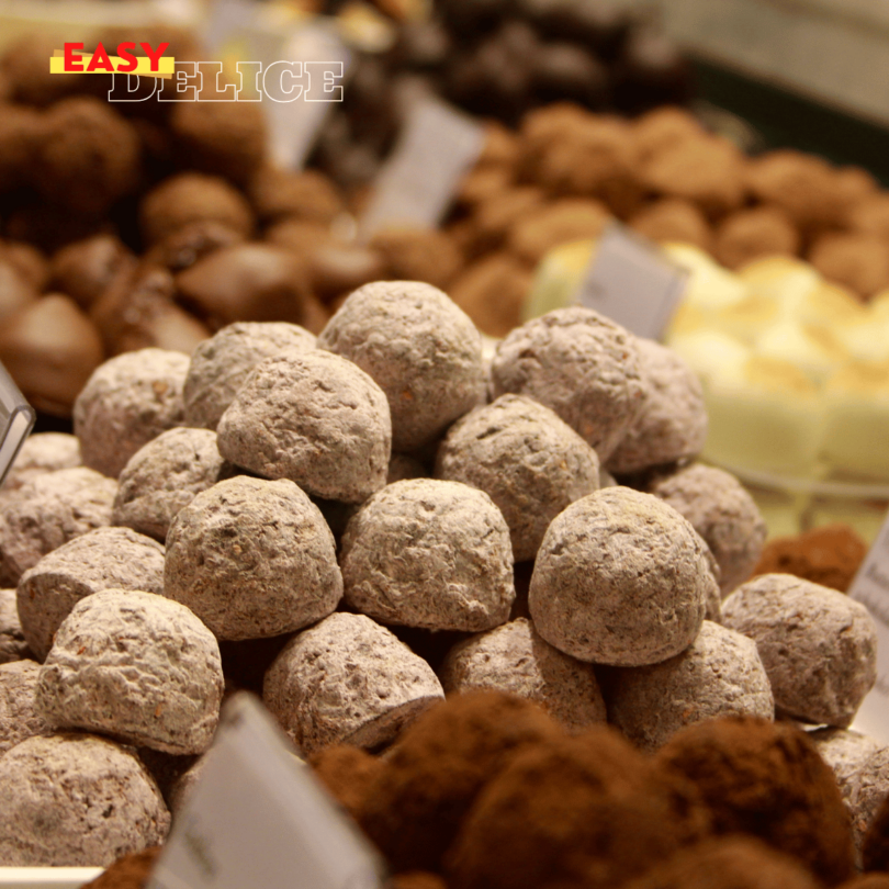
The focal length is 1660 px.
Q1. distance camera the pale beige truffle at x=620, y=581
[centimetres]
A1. About 25.2 cm.

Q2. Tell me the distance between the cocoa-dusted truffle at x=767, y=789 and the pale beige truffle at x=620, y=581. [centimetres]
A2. About 4.9 cm.

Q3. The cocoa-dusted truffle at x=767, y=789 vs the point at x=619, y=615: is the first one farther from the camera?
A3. Nope.

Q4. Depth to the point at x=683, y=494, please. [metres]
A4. About 0.309 m.

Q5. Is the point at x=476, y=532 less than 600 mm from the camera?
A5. Yep.

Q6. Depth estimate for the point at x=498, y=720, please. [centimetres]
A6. About 20.8 cm.

